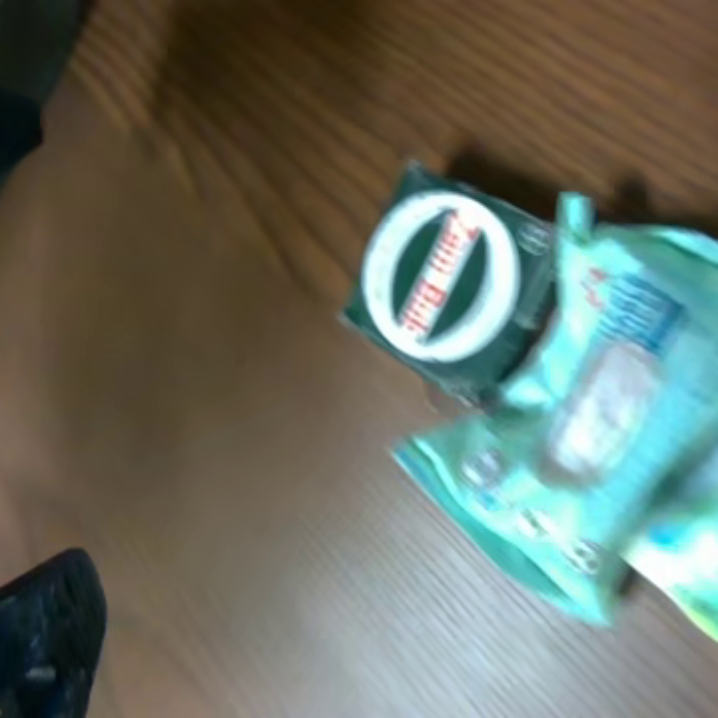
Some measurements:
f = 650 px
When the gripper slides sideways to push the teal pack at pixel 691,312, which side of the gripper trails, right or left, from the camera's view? left
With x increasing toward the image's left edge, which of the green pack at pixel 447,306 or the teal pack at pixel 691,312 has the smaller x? the teal pack
